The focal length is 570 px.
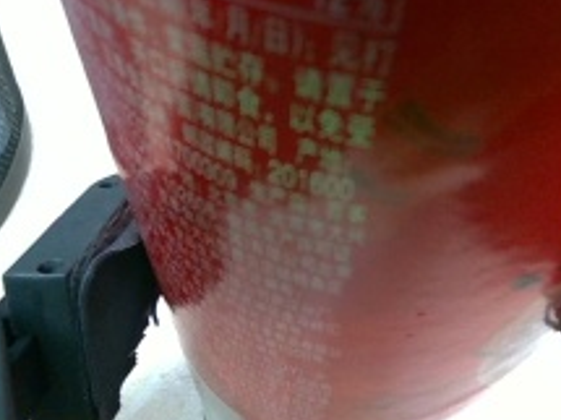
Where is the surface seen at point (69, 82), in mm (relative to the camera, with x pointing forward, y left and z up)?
(296, 110, 67)

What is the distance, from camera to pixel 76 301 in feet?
0.237

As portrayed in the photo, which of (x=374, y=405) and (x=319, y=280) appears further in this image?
(x=374, y=405)

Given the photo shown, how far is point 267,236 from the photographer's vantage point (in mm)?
53

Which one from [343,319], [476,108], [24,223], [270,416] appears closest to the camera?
[476,108]

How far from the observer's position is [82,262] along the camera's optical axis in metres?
0.075

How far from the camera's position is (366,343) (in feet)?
0.208

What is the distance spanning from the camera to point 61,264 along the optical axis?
0.242ft

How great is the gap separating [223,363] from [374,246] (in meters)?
0.037

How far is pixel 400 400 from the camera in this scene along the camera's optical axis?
0.076 metres

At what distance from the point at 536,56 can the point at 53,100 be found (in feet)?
0.943

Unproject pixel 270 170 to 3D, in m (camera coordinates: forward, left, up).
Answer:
(0.047, 0.001, 0.003)

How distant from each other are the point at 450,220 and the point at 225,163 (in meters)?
0.020

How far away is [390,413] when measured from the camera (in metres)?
0.079

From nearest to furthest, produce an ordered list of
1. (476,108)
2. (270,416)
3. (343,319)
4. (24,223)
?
1. (476,108)
2. (343,319)
3. (270,416)
4. (24,223)

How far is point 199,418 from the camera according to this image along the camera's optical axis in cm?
19.5

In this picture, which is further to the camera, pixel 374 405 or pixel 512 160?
pixel 374 405

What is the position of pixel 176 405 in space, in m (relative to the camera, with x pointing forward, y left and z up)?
(0.198, 0.035, -0.067)

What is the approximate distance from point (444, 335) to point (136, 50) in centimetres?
4.4

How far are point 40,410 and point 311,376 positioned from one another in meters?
0.037

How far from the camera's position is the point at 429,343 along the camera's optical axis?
0.209 ft

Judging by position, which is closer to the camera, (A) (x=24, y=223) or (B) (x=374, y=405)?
(B) (x=374, y=405)

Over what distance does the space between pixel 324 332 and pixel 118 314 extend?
35 mm
